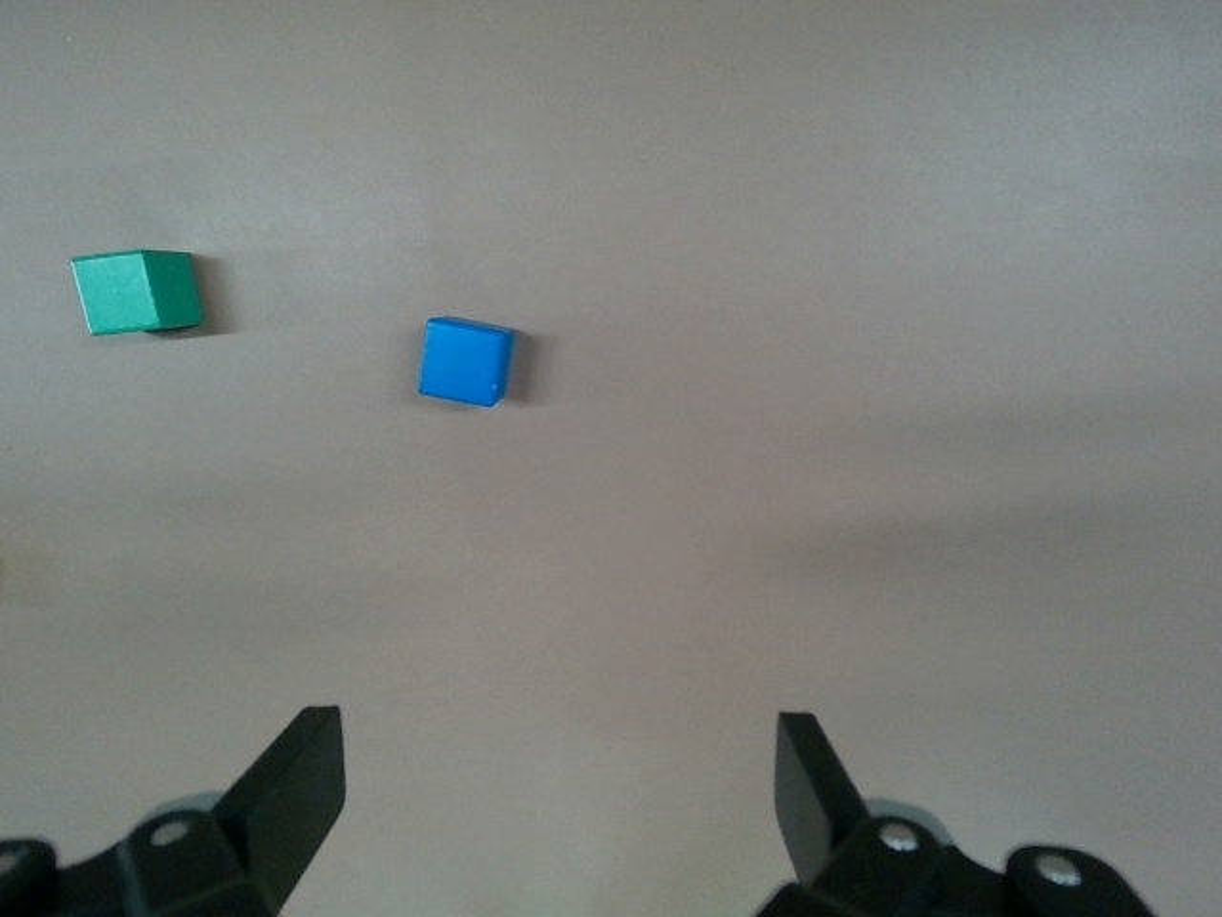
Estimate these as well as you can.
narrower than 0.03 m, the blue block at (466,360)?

No

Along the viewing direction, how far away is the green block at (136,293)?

0.466 m

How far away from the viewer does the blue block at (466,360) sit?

0.470 m

